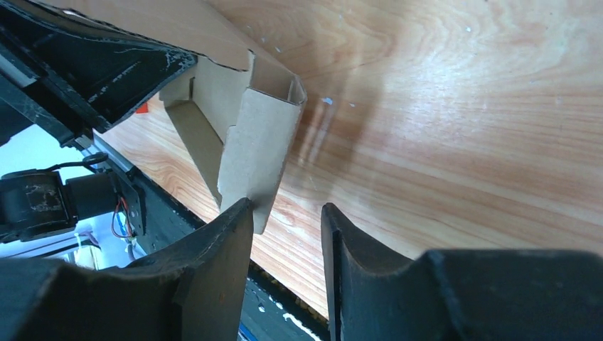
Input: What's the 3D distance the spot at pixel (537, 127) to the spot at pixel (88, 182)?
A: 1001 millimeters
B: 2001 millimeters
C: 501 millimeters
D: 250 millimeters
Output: C
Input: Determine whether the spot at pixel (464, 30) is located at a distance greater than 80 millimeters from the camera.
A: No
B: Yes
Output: B
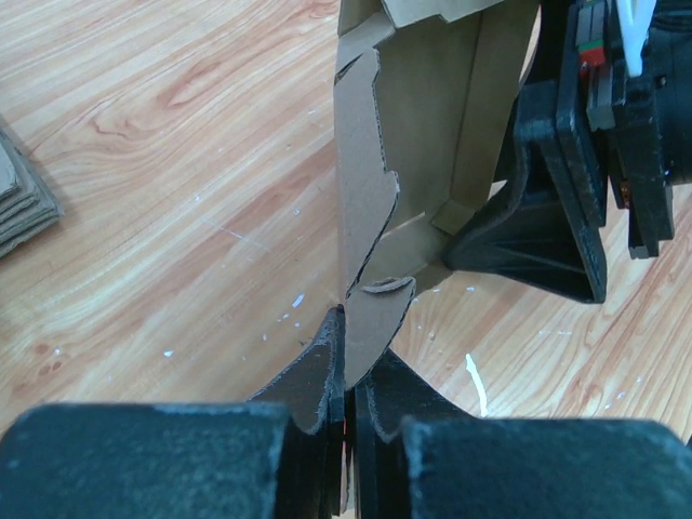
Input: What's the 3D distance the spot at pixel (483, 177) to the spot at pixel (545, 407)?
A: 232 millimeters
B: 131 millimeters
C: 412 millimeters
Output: B
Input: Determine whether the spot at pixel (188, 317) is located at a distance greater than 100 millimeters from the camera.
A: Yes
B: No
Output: A
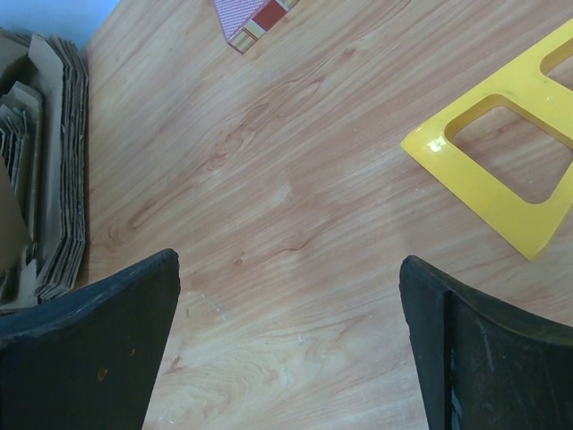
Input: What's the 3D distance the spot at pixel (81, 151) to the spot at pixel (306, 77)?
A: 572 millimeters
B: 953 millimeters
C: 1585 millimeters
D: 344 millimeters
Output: D
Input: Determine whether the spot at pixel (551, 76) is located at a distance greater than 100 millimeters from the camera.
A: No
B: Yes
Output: B
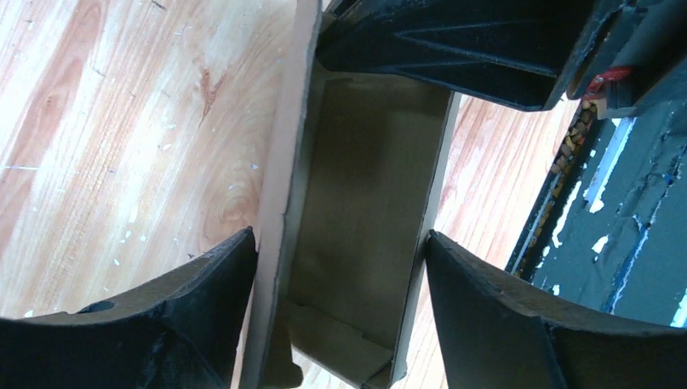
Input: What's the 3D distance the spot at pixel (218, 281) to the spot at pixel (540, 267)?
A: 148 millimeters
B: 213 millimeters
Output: B
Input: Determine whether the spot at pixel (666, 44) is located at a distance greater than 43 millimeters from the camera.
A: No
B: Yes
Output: B
